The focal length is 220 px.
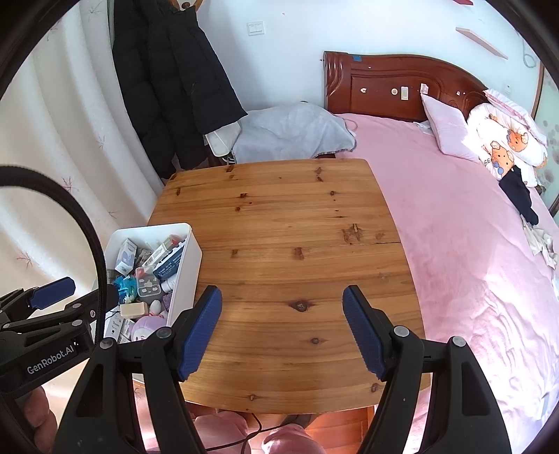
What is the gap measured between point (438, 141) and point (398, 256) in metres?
0.875

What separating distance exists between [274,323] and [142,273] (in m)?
0.284

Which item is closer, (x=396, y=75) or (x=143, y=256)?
(x=143, y=256)

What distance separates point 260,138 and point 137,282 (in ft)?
2.392

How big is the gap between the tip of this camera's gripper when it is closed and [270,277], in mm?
268

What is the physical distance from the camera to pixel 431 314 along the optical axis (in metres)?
0.404

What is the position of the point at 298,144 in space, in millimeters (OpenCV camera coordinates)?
(91, -372, 834)

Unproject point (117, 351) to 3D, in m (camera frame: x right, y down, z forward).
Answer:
(-0.064, 0.047, 0.059)

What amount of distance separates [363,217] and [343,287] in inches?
6.97

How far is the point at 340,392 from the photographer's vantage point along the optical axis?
0.256 metres

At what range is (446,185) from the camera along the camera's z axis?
651 millimetres

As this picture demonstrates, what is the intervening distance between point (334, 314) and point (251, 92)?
3.848 feet

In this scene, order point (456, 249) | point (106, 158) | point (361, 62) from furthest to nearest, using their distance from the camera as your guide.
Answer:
1. point (361, 62)
2. point (456, 249)
3. point (106, 158)

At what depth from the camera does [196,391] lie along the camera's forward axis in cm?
27.2

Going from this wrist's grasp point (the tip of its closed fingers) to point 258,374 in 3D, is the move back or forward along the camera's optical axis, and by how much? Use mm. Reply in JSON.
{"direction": "forward", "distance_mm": 161}

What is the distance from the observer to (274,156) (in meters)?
0.843

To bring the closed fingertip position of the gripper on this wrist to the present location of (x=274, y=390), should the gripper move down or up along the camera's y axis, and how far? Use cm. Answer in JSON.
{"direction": "down", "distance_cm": 20.5}

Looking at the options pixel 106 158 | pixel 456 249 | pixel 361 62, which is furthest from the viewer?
pixel 361 62

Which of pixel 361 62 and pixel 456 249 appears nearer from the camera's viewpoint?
pixel 456 249

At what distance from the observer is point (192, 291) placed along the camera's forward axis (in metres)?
0.373

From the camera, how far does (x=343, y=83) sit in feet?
2.779

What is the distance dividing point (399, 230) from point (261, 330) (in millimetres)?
477

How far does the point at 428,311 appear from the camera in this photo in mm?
411

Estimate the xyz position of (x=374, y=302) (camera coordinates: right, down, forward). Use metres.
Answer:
(0.173, 0.119, 0.340)

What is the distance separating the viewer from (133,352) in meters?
0.063

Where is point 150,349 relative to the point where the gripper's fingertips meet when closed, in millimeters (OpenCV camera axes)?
(-49, 7, -67)
